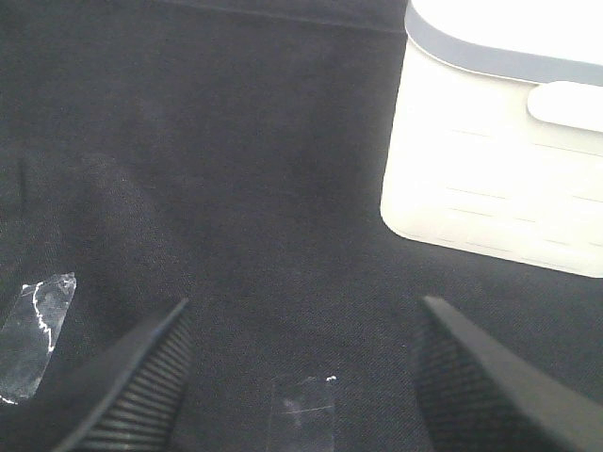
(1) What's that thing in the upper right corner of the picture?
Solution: It is a white bin with a grey band along its rim.
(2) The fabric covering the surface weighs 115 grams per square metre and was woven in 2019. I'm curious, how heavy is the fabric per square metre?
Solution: The fabric weighs 115 grams per square metre.
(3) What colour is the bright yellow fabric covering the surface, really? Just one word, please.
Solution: Black.
(4) Which of the two, pixel column 48, row 368 or pixel column 38, row 221, is further from the camera? Reply in plain English.
Solution: Ranking pixel column 48, row 368 and pixel column 38, row 221 by depth, the farther comes out as pixel column 38, row 221.
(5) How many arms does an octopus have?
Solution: An octopus has eight arms.
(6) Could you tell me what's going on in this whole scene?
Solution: A black cloth covers the surface, with part of a white bin at the upper right. Two clear, shiny pieces lie on the cloth, one at the left and one at the bottom. The blurry dark fingers of a gripper poke in from the lower edge.
